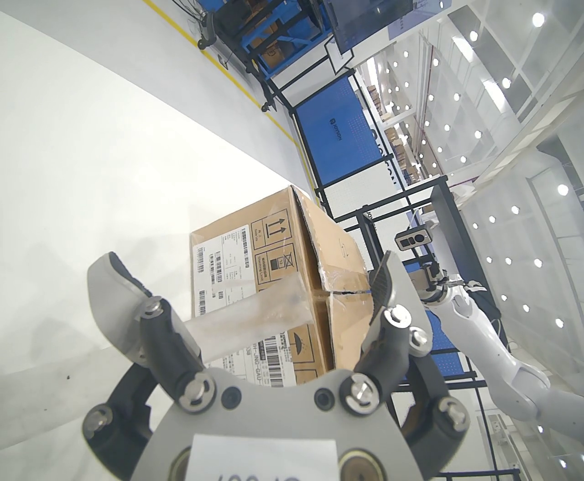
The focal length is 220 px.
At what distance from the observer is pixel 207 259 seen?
274mm

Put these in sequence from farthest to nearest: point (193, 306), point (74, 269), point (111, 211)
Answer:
1. point (193, 306)
2. point (111, 211)
3. point (74, 269)

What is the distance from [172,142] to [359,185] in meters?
3.178

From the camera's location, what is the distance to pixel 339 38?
2.185 metres

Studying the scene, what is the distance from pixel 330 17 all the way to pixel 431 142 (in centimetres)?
439.8

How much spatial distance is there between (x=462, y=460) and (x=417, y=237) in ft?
12.957

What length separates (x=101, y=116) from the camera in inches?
9.43

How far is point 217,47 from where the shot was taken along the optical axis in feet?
6.929

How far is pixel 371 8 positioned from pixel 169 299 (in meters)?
3.125

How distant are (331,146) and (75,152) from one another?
359.4 cm

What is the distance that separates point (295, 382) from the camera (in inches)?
7.41

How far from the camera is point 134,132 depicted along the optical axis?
10.72 inches

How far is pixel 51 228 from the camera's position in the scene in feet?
0.574

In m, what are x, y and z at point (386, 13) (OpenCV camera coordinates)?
(1.101, -2.383, 2.047)

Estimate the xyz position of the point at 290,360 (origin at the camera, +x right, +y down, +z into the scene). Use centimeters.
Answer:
(1.0, 10.4, 19.5)

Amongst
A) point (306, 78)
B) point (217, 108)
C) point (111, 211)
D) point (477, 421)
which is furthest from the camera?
point (306, 78)

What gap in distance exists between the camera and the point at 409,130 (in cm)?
516.6

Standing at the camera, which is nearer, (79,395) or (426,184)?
(79,395)

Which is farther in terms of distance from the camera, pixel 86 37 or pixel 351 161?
pixel 351 161

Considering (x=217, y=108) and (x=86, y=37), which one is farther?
(x=217, y=108)

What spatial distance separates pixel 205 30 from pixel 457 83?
4.433 m

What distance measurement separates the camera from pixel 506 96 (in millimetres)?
3148

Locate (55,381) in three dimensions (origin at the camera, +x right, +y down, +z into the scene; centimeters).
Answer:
(-16.7, 10.2, 14.7)
